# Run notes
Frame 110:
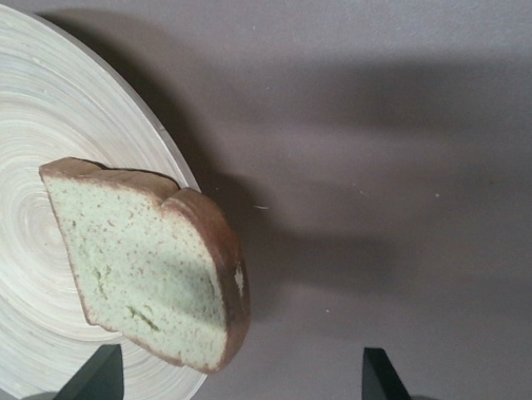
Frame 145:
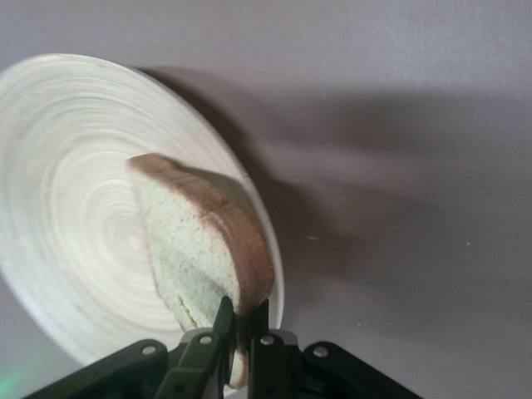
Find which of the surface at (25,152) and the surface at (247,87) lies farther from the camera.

surface at (25,152)

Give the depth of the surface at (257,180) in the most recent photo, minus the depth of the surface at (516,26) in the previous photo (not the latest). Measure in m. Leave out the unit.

0.063

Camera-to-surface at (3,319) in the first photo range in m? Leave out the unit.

0.344

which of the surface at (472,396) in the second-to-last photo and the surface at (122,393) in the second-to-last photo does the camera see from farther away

surface at (472,396) in the second-to-last photo

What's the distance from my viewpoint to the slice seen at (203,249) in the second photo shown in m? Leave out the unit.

0.154

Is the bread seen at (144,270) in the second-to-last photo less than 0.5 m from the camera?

yep

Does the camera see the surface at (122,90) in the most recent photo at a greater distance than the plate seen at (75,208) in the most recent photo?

nope

